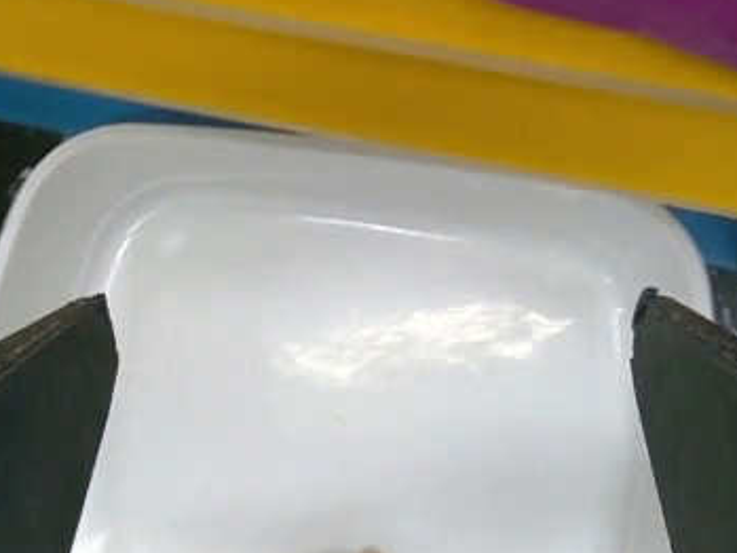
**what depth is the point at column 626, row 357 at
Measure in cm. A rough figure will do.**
50 centimeters.

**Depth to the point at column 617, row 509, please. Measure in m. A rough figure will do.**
0.49 meters.

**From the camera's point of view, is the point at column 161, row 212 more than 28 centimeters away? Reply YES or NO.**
YES.

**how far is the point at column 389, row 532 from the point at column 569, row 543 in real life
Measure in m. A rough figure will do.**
0.10 meters.

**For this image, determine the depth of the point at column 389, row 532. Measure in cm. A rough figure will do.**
51 centimeters.

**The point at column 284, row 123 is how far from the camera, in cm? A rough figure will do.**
40 centimeters.

